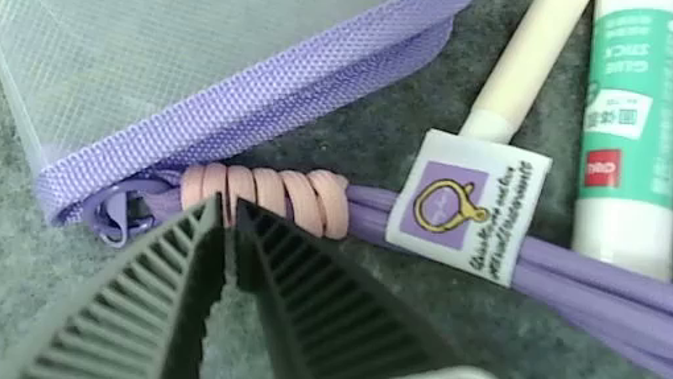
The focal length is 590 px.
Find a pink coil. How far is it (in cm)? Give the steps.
Position in the image: (267, 196)
Opposite edges: (179, 184), (347, 207)
Size in the image = √((347 - 179)² + (207 - 184)²) = 170 px
Actual size ≈ 4.1 cm
Distance from the camera = focal length · actual size / size in the image = 590 · 4.1 / 170 = 14.2 cm
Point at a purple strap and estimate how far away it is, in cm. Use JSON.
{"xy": [603, 293], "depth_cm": 12.5}
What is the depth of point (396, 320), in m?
0.092
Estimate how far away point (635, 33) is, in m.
0.149
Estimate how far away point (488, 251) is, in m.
0.131
